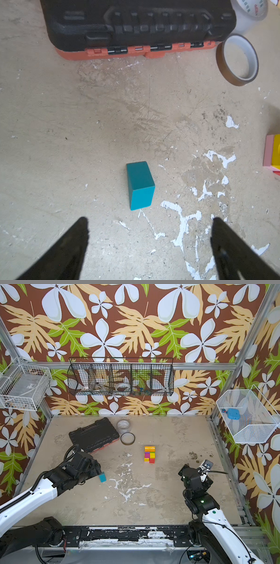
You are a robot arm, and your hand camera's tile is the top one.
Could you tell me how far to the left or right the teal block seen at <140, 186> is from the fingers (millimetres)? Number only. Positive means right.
-11

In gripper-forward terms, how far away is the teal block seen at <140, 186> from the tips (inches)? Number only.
3.4

